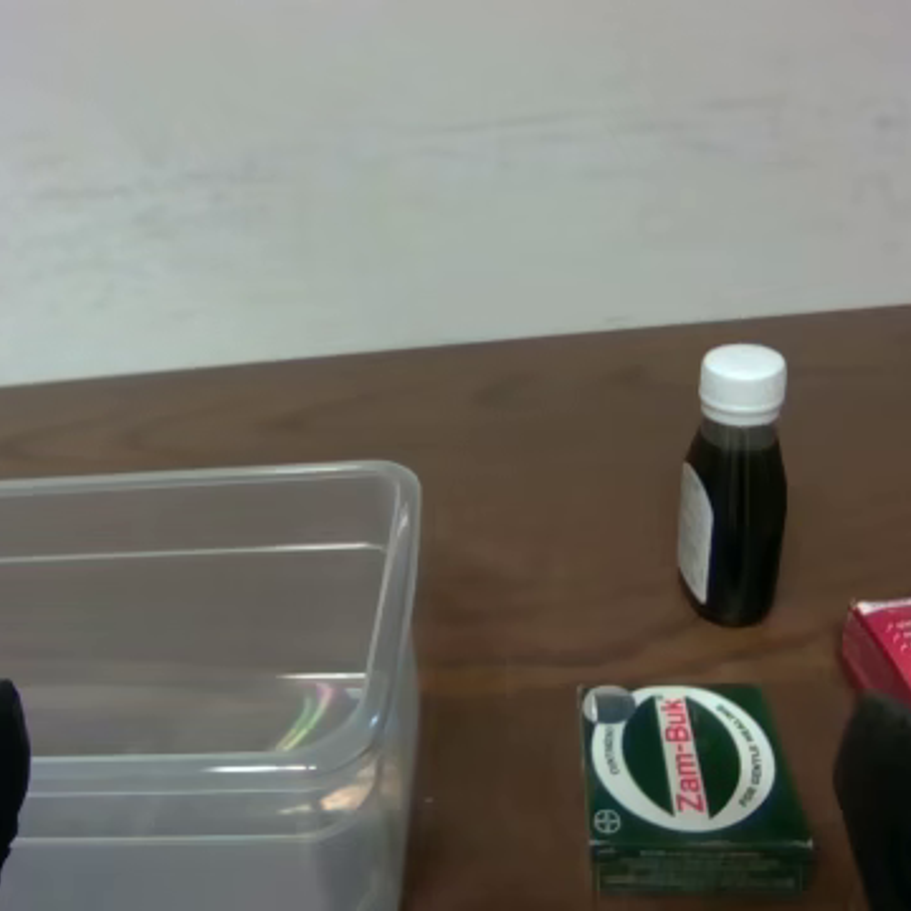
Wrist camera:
To hold on to the green Zam-Buk box at column 699, row 831 for as long as possible while panning, which way should the camera go, right or left? Right
For a person standing where the camera is and facing the same way, which hand, right or left, is nearer to the bottle at column 732, row 477? Right
If this photo were printed across a two-page spread, which page would the bottle at column 732, row 477 be on, left or right? Right
